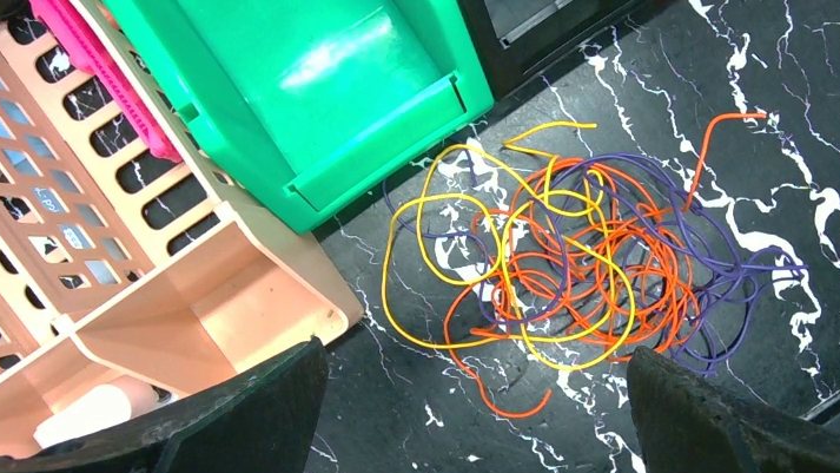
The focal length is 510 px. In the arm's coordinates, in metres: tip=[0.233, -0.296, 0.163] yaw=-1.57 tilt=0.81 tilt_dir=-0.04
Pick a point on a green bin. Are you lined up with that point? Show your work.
Green bin: pixel (318, 89)
Going straight down, the gripper lands at: (465, 302)
Error right in the image ~ -0.081 m
Error up in the image ~ 0.118 m
Image right, in the arm's axes = (cos(yaw), sin(yaw)) = (cos(-1.57), sin(-1.57)) = (0.001, -1.000)
Image up, in the arm's axes = (-sin(yaw), cos(yaw)) = (1.000, 0.001)
Move = error right * image right + error up * image up = -0.081 * (0.001, -1.000) + 0.118 * (1.000, 0.001) = (0.118, 0.081) m
Target = tip + move = (0.233, -0.296) + (0.118, 0.081) = (0.351, -0.215) m
Length of the move = sqrt(0.118**2 + 0.081**2) = 0.143 m
Lined up (within 0.02 m)? 0.143 >= 0.02, so no
